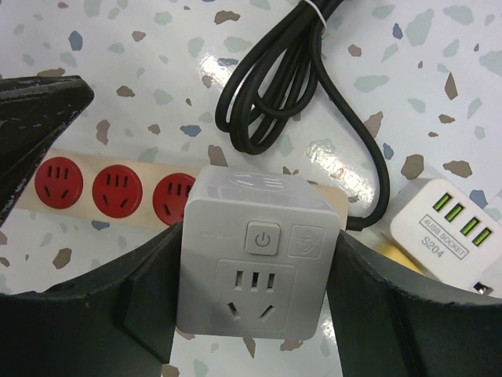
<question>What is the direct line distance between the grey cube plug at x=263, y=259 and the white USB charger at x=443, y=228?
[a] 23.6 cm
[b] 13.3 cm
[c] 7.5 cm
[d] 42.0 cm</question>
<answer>b</answer>
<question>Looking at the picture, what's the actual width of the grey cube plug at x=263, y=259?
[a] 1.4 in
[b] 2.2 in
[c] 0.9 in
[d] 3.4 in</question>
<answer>b</answer>
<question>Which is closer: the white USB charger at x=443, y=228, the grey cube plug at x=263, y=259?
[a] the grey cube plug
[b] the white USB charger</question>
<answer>a</answer>
